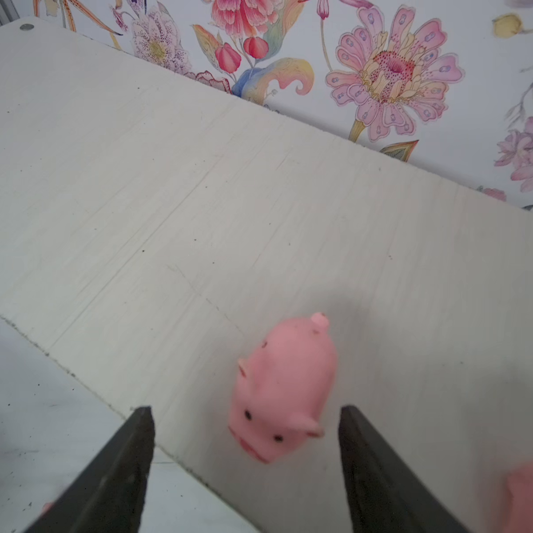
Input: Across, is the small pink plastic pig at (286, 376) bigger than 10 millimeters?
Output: yes
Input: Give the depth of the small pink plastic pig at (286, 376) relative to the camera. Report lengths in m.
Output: 0.098 meters
